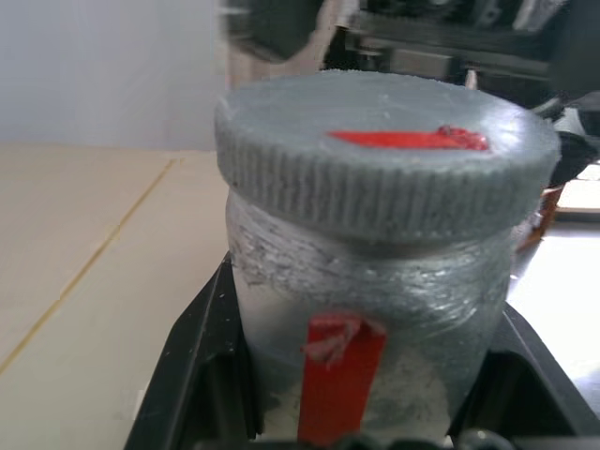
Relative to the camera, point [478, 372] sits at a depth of 62 mm.
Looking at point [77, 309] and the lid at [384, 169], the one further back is point [77, 309].
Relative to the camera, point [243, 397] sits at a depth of 62 mm.
